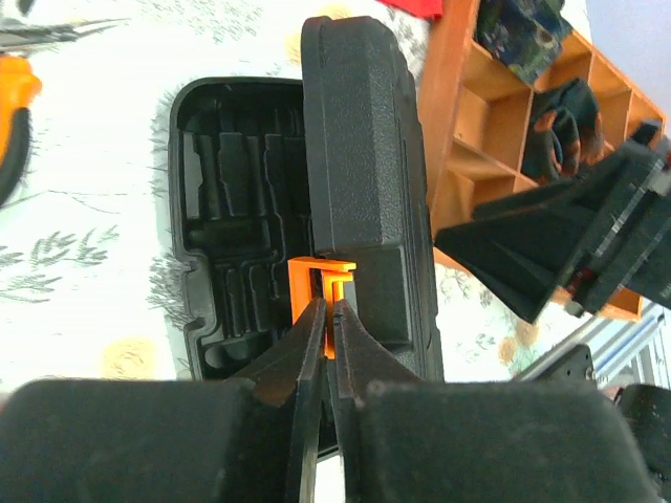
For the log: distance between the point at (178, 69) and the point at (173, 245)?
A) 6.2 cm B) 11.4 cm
B)
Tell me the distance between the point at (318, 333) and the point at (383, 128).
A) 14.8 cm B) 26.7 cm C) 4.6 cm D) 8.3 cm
D)
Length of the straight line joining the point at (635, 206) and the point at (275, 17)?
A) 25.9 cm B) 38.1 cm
A)
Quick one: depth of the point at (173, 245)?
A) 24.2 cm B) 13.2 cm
A)
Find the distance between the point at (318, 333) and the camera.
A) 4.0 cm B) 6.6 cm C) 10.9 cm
C)
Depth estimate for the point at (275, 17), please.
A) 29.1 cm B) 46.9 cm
A)
